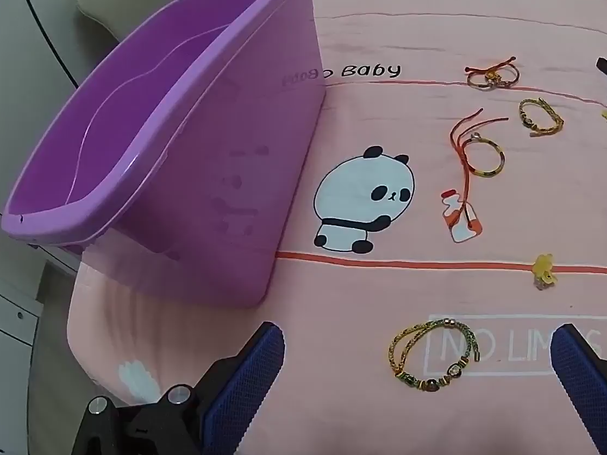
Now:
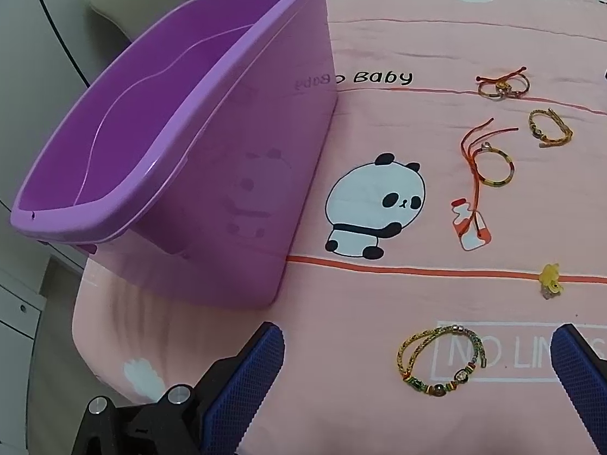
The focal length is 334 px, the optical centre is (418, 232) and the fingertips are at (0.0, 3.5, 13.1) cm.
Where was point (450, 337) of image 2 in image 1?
[442, 331]
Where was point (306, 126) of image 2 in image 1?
[294, 121]
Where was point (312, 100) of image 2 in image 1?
[300, 96]
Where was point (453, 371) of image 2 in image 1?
[446, 365]
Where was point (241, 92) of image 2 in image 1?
[225, 88]
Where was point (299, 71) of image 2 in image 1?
[285, 67]
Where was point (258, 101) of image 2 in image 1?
[243, 97]
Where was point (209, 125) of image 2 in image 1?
[190, 121]
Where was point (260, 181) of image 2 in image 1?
[248, 178]
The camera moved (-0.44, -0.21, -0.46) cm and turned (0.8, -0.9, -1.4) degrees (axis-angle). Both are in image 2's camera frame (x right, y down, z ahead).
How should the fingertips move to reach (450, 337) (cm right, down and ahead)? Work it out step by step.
Same point in image 1: (442, 331)
Lens distortion: small
Without the rotation = (442, 331) rotated by (-0.8, 0.9, 1.4) degrees = (445, 337)
Parallax in x = 445 - 450 = -5 px, too small to triangulate
Estimated depth ≈ 24.5 cm
Right of the camera ≈ 2.4 cm
Down from the camera ≈ 8.0 cm
From the fingertips = (right, down, depth) - fingertips = (2.4, 8.0, 24.5) - (0.0, 3.5, 13.1) = (2.4, 4.5, 11.4) cm
Between the fingers? no
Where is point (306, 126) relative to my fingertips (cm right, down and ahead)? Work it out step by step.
Same point in image 1: (294, 121)
Lens distortion: too large to triangulate
Estimated depth ≈ 29.7 cm
Right of the camera ≈ -10.8 cm
Down from the camera ≈ -10.2 cm
From the fingertips = (right, down, depth) - fingertips = (-10.8, -10.2, 29.7) - (0.0, 3.5, 13.1) = (-10.8, -13.7, 16.6) cm
Between the fingers? no
